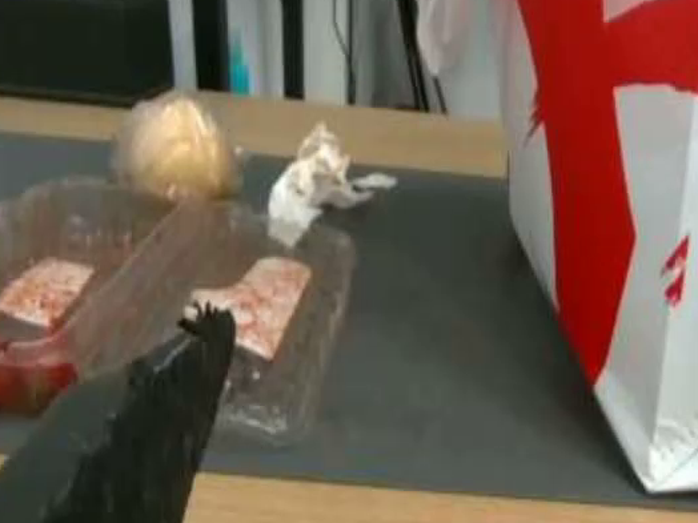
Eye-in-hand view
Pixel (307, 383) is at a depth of 33.5 centimetres.
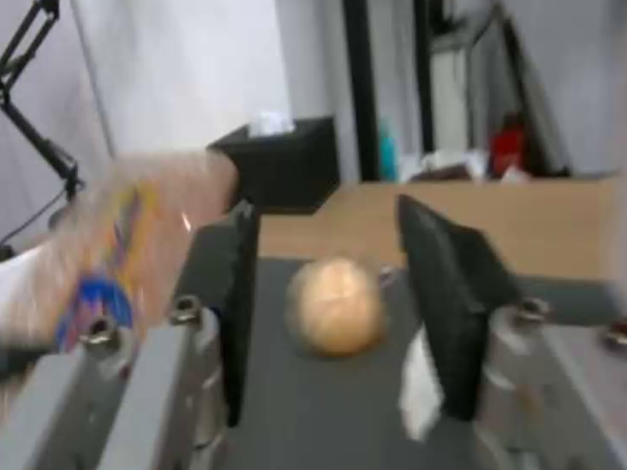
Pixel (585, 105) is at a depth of 253.5 centimetres.
